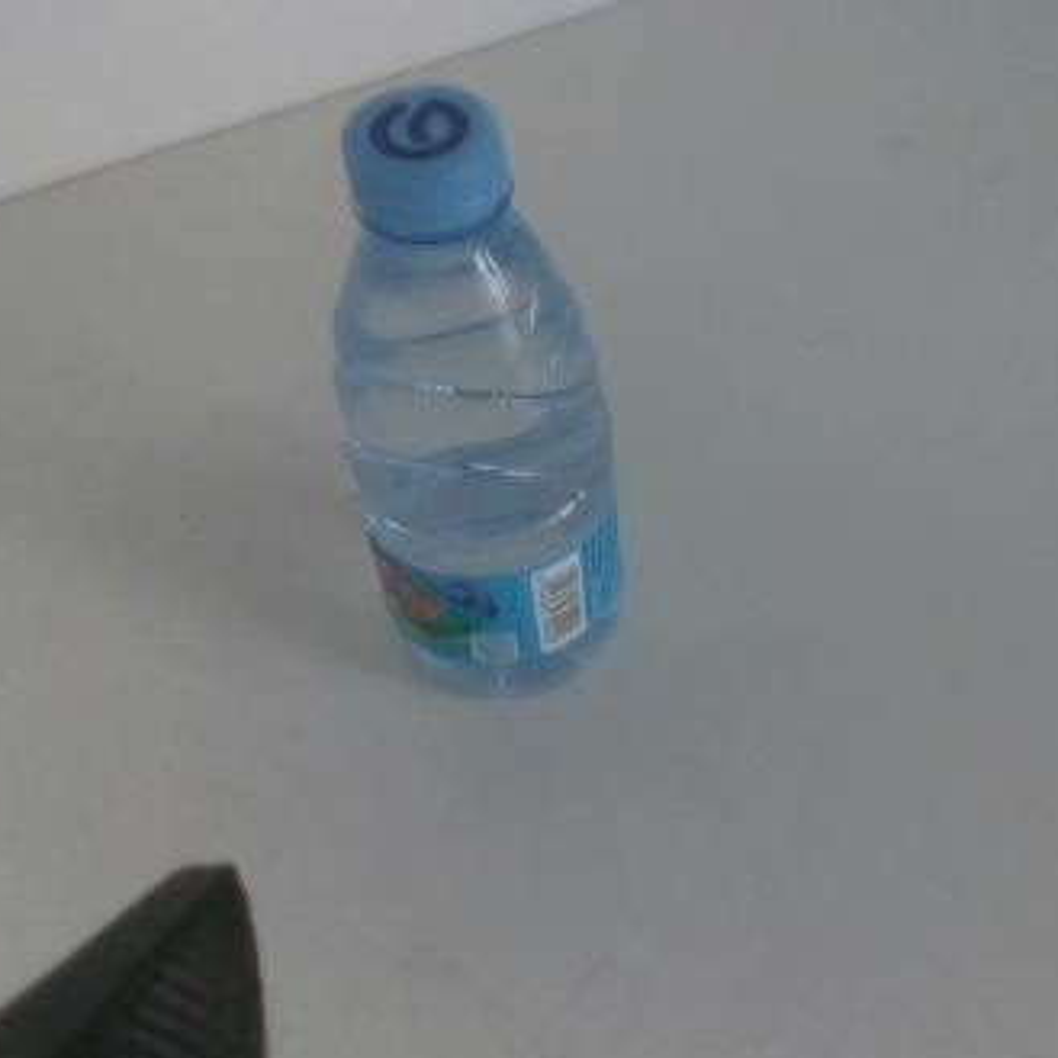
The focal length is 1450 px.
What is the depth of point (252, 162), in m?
0.549
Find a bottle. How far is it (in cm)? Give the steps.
Position in the image: (474, 406)
Edges: (340, 409), (593, 351)
Apparent size = √((593 - 340)² + (409 - 351)²) = 260 px
True size ≈ 5.9 cm
Distance from the camera = focal length · true size / apparent size = 1450 · 5.9 / 260 = 32.9 cm
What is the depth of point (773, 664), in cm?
39.6
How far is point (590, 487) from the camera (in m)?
0.344
